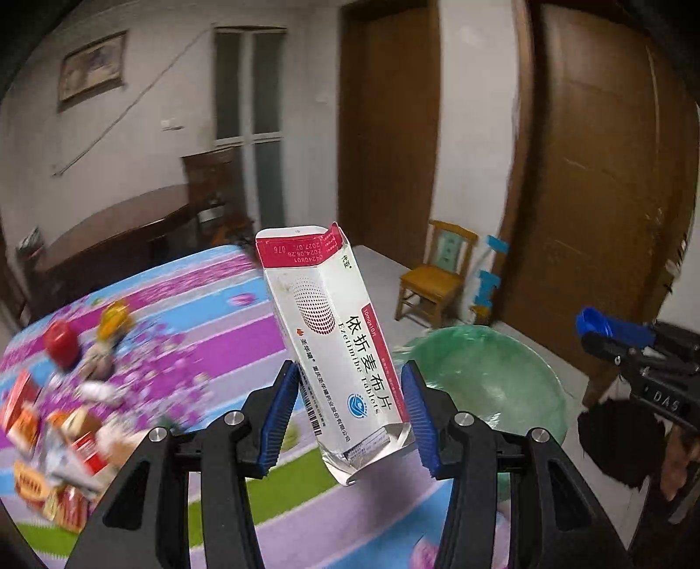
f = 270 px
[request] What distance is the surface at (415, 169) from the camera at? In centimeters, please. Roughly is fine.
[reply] 171 cm
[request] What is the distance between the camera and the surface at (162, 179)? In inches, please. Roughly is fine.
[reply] 68 in
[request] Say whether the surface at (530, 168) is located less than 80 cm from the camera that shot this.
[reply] No
